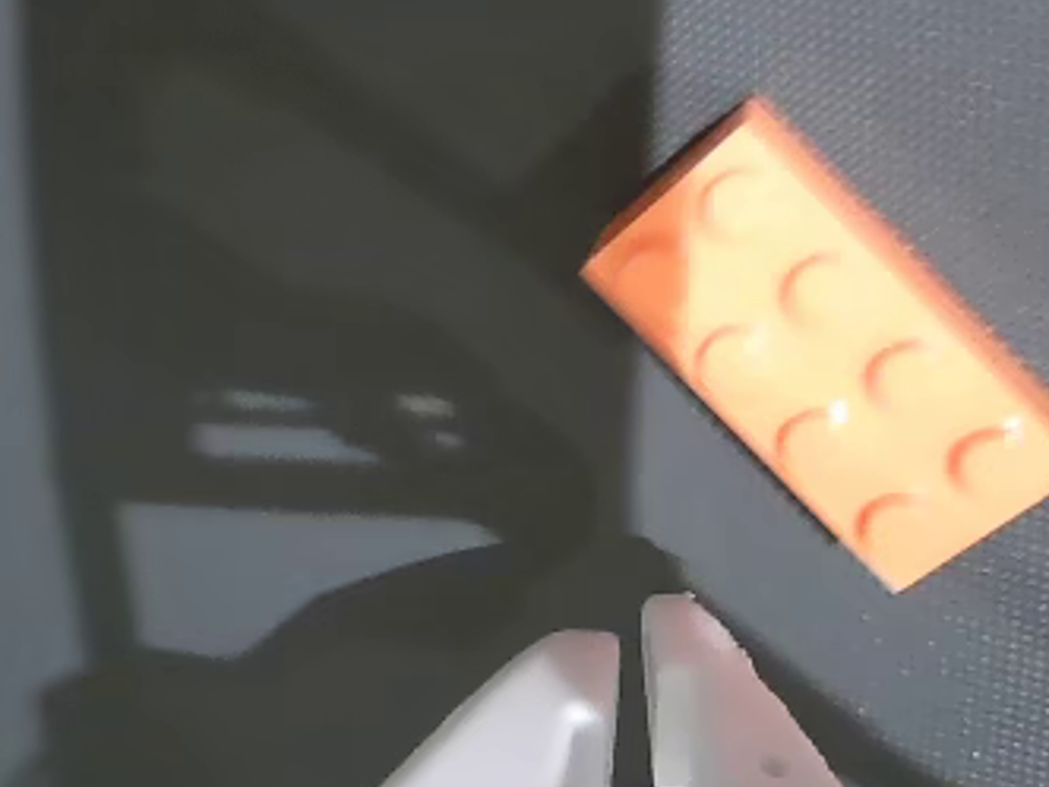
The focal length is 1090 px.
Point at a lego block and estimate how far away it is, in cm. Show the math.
Location: (753, 267)
Edges: (662, 177), (1001, 522)
Span in the image = √((1001 - 662)² + (522 - 177)²) = 484 px
Physical span ≈ 3.4 cm
Distance from the camera = focal length · physical span / span in the image = 1090 · 3.4 / 484 = 7.7 cm
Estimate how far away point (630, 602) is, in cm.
9.8
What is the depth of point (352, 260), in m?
0.098
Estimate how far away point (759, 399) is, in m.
0.078
